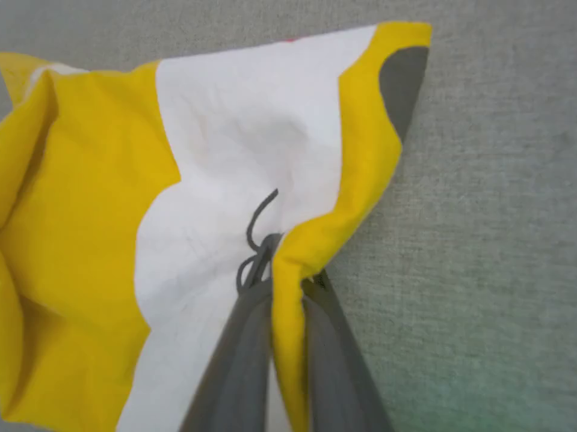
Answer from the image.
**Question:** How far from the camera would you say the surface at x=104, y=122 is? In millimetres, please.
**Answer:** The camera is 136 mm from the surface at x=104, y=122.

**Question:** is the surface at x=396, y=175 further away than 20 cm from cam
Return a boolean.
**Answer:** False

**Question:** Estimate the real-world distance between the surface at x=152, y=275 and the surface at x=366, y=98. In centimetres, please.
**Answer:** About 9.9 cm.

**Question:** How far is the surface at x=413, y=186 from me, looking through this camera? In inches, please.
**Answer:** Maybe 3.8 in.

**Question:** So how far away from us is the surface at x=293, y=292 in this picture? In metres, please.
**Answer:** The depth is 0.079 m.

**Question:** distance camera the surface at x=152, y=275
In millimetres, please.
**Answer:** I'd estimate 113 mm.

